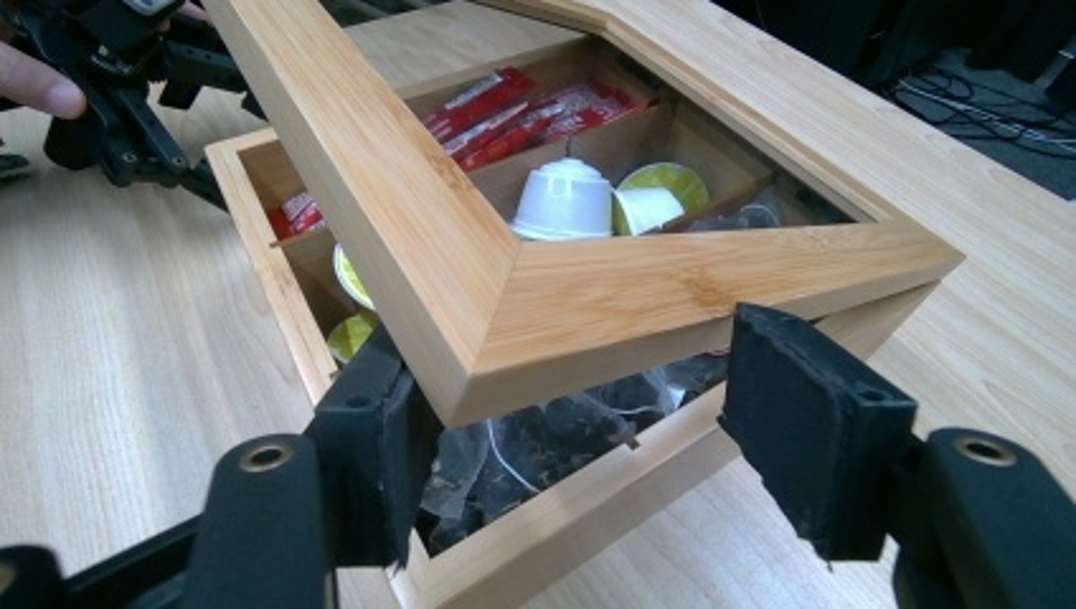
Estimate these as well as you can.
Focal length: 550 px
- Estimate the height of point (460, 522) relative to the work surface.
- 56 mm.
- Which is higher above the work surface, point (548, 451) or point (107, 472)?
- Point (548, 451).
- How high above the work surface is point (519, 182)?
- 63 mm.
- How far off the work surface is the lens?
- 233 mm.
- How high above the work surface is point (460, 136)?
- 66 mm.
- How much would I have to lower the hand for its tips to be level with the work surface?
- 141 mm.
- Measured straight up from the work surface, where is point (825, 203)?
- 75 mm.
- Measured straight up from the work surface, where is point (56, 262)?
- 0 mm.
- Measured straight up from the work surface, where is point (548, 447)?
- 66 mm.
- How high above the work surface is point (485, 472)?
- 64 mm.
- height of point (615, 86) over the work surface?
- 61 mm.
